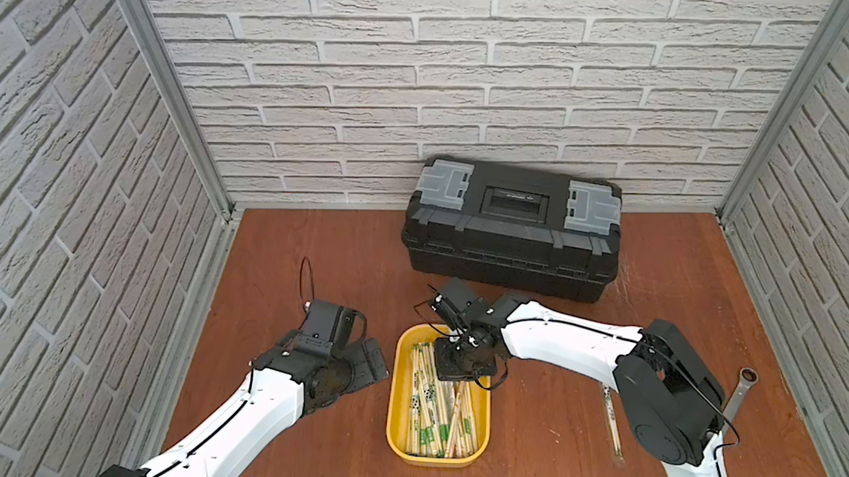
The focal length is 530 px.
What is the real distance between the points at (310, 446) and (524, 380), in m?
0.39
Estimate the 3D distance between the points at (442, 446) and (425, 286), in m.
0.34
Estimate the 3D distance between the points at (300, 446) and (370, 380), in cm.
20.8
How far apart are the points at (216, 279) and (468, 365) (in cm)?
61.7
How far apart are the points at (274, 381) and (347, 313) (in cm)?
15.1
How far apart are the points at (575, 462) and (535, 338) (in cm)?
34.5
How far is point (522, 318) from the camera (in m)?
0.67
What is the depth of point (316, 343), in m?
0.68
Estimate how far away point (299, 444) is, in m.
0.88
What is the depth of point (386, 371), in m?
0.80
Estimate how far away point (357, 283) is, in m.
1.09
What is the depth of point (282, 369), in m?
0.61
